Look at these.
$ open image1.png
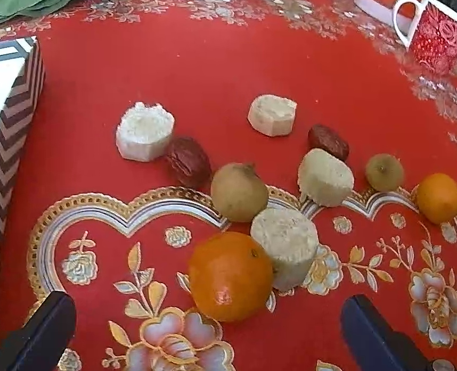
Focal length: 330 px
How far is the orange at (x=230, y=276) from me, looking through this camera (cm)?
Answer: The depth is 11.5 centimeters.
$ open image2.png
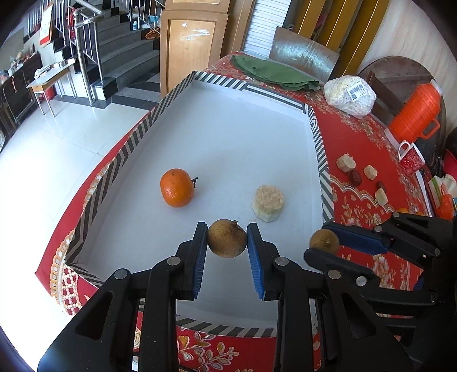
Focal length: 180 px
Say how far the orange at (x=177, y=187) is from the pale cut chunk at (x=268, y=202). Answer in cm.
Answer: Just about 8.6 centimeters.
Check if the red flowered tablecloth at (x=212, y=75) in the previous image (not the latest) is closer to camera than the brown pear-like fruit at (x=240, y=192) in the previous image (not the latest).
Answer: No
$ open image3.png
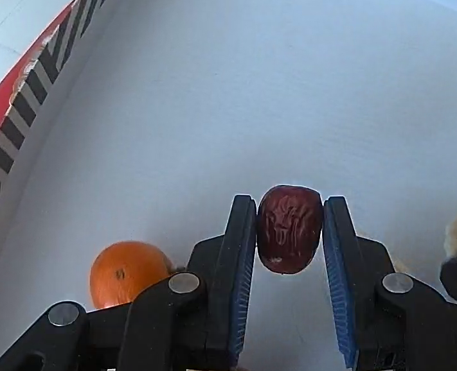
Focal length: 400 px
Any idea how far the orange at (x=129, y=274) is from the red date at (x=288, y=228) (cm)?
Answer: It's about 5.3 centimeters.
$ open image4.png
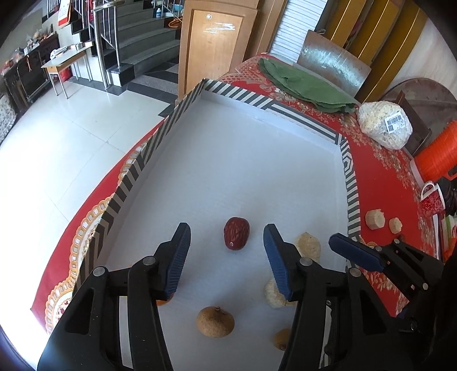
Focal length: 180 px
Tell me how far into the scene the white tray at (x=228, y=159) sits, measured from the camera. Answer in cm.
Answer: Close to 19.2 centimeters.
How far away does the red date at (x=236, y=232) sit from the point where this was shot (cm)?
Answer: The camera is 14.1 centimeters from the red date at (x=236, y=232).
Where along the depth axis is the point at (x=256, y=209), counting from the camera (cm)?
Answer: Close to 17.1 centimeters.
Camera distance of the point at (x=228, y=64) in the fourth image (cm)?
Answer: The camera is 84.2 centimeters from the point at (x=228, y=64) in the fourth image.
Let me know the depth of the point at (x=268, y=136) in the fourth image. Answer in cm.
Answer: 22.2 centimeters or so.
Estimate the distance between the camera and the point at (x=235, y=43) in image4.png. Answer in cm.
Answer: The camera is 71.4 centimeters from the point at (x=235, y=43) in image4.png.
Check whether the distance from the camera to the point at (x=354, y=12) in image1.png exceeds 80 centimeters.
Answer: No
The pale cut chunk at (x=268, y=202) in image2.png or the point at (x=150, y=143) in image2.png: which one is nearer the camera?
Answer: It looks like the pale cut chunk at (x=268, y=202) in image2.png is nearer.
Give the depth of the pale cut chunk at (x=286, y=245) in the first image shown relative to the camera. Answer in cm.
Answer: It's roughly 13.8 centimeters from the lens.
